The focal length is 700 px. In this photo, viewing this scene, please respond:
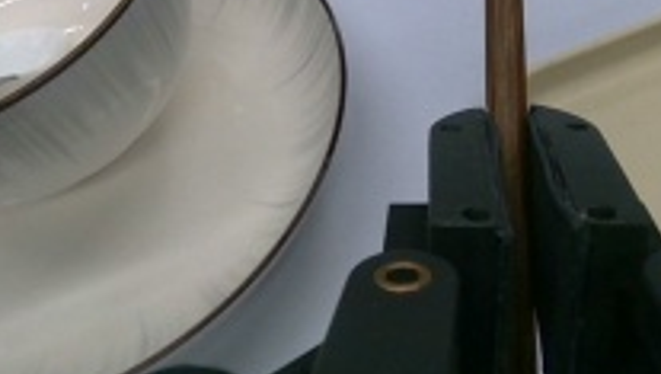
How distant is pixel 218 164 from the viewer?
0.23 metres

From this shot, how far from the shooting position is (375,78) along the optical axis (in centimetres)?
24.2

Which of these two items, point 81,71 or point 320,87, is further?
point 320,87

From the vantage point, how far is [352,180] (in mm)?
223

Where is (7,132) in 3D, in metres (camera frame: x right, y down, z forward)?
(-0.074, -0.013, 0.173)

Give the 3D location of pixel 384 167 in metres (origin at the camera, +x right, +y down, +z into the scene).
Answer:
(0.018, -0.006, 0.222)

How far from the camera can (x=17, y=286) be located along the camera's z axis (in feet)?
0.74

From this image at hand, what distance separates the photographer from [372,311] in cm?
6.4

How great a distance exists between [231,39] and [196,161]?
49 millimetres

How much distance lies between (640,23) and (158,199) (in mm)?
173

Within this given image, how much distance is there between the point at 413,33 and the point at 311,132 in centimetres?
6.2

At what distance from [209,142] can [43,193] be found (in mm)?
54

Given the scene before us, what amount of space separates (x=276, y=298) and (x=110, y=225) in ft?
0.19

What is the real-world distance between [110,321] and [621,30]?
0.18 meters

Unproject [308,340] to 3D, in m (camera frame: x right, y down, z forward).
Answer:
(-0.005, 0.042, 0.199)

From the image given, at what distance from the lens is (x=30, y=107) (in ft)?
0.56

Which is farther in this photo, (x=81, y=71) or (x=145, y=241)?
(x=145, y=241)

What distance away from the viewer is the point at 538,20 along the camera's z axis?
0.24 metres

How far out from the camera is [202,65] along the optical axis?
0.25m

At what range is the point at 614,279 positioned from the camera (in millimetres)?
68
